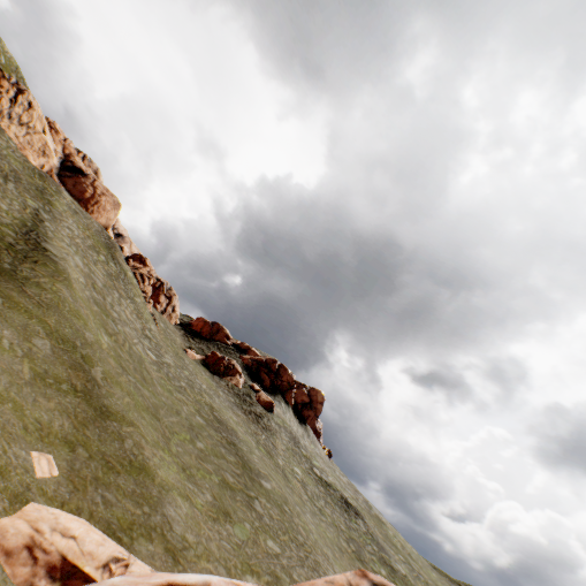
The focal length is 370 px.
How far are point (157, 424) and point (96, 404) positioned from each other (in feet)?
17.5

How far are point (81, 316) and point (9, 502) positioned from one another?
14.0 m

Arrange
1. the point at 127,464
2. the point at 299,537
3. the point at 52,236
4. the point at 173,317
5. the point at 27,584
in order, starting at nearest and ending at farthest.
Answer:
the point at 27,584, the point at 127,464, the point at 299,537, the point at 52,236, the point at 173,317

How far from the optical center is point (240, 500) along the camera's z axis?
21289mm

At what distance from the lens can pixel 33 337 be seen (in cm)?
1600

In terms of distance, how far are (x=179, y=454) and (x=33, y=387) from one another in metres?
9.48

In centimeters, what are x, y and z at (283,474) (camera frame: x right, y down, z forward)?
(-99, 1773, 3492)

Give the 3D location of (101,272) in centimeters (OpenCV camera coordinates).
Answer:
(-1873, -195, 3513)

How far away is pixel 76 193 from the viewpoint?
160ft

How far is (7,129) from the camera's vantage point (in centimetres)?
4262

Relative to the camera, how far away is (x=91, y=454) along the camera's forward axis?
1353 centimetres

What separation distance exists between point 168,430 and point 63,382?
806 centimetres

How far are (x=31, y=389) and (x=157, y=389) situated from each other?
13.2 metres

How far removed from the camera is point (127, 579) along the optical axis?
535 cm

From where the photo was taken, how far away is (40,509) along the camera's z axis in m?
9.58

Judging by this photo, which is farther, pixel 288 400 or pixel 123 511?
pixel 288 400

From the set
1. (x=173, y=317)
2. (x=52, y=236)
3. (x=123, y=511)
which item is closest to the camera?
(x=123, y=511)

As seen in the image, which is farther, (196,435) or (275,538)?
(196,435)

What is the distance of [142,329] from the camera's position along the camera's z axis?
3602 cm

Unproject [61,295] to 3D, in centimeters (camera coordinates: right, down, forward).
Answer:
(-1336, 17, 2054)

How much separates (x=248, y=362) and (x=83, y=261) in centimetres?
3199

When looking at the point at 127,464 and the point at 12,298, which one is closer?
the point at 127,464

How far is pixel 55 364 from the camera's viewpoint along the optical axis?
52.9ft
